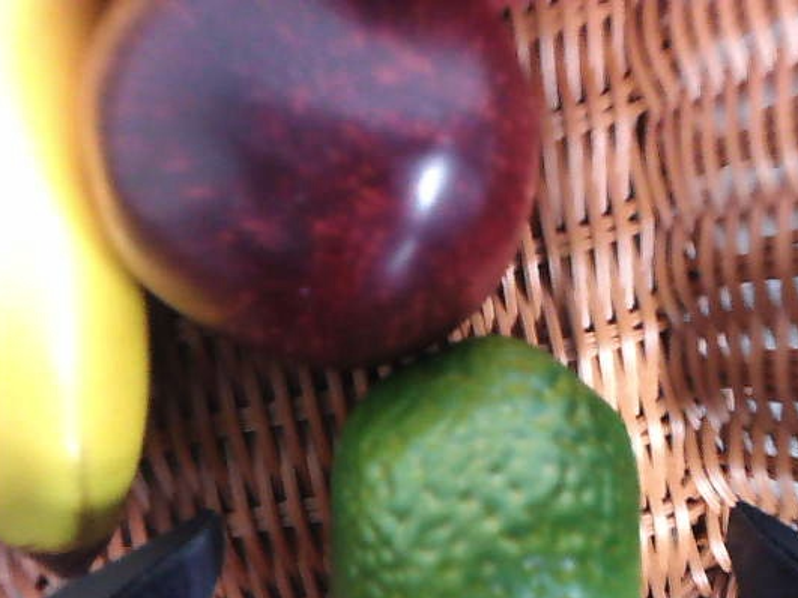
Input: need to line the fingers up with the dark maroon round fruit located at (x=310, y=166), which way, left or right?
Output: Left
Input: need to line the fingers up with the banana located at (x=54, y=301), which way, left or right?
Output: Left
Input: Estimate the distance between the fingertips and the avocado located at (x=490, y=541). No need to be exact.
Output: 0.03 metres
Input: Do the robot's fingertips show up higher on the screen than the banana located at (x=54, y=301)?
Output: No
